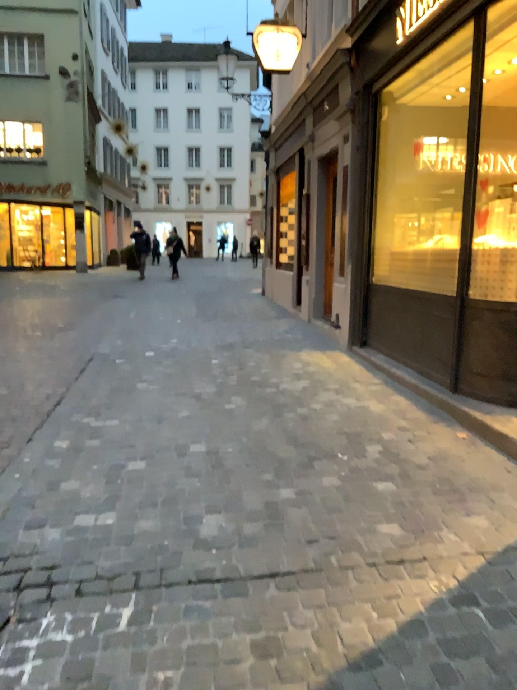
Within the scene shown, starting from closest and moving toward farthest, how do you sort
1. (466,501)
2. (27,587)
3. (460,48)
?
(27,587), (466,501), (460,48)

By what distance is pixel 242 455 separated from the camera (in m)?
3.38

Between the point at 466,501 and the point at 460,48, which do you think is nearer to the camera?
the point at 466,501

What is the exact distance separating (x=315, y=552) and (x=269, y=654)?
62 cm

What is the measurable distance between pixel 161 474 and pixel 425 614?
1625mm

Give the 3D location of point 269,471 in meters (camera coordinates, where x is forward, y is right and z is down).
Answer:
(3.14, 0.06, 0.73)

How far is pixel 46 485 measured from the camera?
3031mm

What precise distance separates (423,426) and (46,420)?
2.61 metres

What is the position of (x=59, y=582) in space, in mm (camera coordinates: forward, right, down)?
(2145, -737, 909)

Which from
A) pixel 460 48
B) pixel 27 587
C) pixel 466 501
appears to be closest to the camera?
pixel 27 587

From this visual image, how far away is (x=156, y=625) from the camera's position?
1.88m

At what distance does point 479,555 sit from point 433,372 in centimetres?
244

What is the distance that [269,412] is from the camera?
13.8 feet

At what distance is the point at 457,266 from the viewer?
444 centimetres

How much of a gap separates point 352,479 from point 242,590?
110 cm

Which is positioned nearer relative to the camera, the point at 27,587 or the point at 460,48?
the point at 27,587

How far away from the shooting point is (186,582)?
2.12 metres

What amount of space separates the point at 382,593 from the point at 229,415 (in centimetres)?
223

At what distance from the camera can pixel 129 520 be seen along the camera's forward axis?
8.56 feet

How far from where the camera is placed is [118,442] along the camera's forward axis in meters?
3.62

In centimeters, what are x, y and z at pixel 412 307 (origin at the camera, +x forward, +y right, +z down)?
(498, 133, -26)

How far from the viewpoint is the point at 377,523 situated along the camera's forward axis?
255 cm
